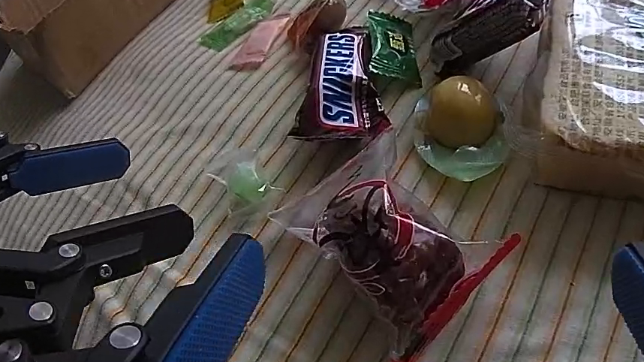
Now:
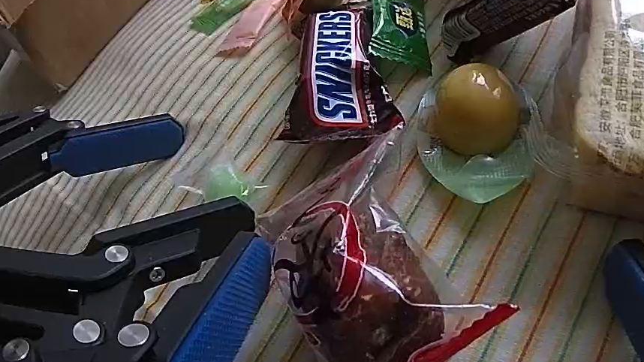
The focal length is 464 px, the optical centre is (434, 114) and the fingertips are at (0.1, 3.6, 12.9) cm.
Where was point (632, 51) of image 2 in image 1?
[582, 62]
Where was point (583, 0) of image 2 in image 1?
[546, 25]
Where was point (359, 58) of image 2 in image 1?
[359, 74]
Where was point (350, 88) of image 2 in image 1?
[350, 98]
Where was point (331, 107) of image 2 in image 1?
[333, 113]
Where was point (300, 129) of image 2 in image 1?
[308, 130]
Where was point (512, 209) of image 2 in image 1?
[492, 187]
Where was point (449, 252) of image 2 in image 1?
[443, 223]
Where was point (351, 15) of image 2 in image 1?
[354, 37]
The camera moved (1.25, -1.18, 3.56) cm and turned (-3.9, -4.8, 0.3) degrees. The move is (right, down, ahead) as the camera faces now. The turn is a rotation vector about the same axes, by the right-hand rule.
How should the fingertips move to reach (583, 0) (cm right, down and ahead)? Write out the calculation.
Same point in image 1: (546, 25)
Lens distortion: too large to triangulate
Depth by eye ≈ 12.9 cm
Right of the camera ≈ 4.4 cm
Down from the camera ≈ -3.4 cm
From the fingertips = (right, down, depth) - fingertips = (4.4, -3.4, 12.9) - (0.1, 3.6, 12.9) = (4.3, -7.0, 0.0) cm
Would the fingertips close on that exact spot? no
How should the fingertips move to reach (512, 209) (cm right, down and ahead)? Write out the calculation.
Same point in image 1: (492, 187)
Lens distortion: small
Corrected for the turn = (492, 187) rotated by (3.9, 4.8, -0.3) degrees = (532, 155)
Parallax in y = 155 - 209 = -54 px
Pixels from centre = 155 - 114 = 41 px
Depth = (focal length * move down - pixels from centre * move ahead) / parallax = (464 * (-1.18) - 41 * 3.56) / (-54) = (-547.52 - 145.96) / (-54) = -693.48 / (-54) = 12.8 cm
Right of the camera = (x - centre x) * depth / focal length = (512 - 434) * 12.8 / 464 = 2.2 cm
Down from the camera = (y - centre y) * depth / focal length = (209 - 114) * 12.8 / 464 = 2.6 cm
From the fingertips = (right, down, depth) - fingertips = (2.2, 2.6, 12.8) - (0.1, 3.6, 12.9) = (2.1, -1.0, -0.1) cm
Would the fingertips close on that exact spot? maybe
